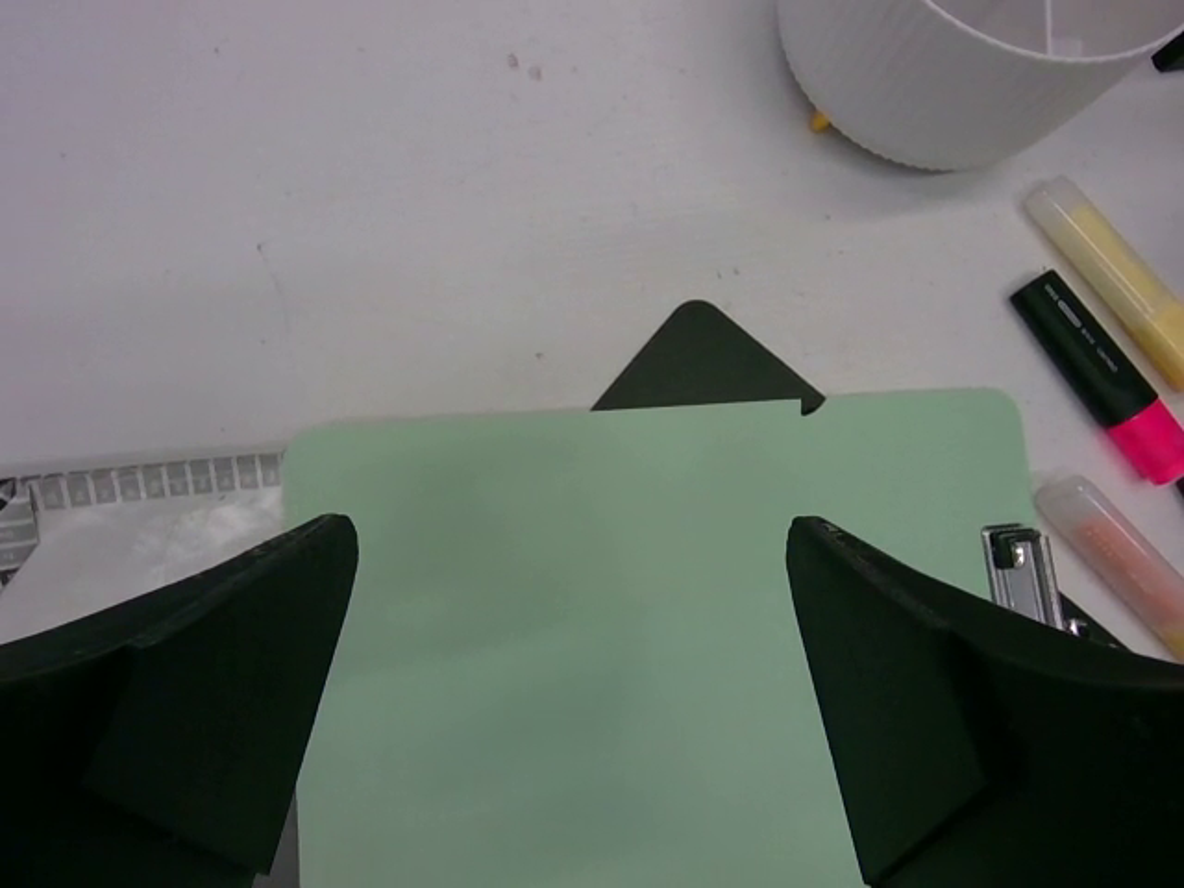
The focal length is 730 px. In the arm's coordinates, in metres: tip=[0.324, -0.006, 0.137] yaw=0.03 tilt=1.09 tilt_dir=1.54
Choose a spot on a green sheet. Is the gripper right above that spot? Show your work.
Green sheet: at (648, 613)
Where the gripper would land: (547, 563)
Offset right in the image ≈ 0.039 m
Offset up in the image ≈ -0.018 m
Image right, in the arm's axes = (cos(yaw), sin(yaw)) = (cos(0.03), sin(0.03)) = (1.000, 0.030)
Image up, in the arm's axes = (-sin(yaw), cos(yaw)) = (-0.030, 1.000)
Move = offset right × image right + offset up × image up = 0.039 × (1.000, 0.030) + (-0.018) × (-0.030, 1.000) = (0.040, -0.017) m
Goal = tip + move = (0.324, -0.006) + (0.040, -0.017) = (0.364, -0.023) m
Length of the move = √(0.040² + (-0.017)²) = 0.043 m
Lined up (within 0.02 m)? 0.043 ≥ 0.02, so no
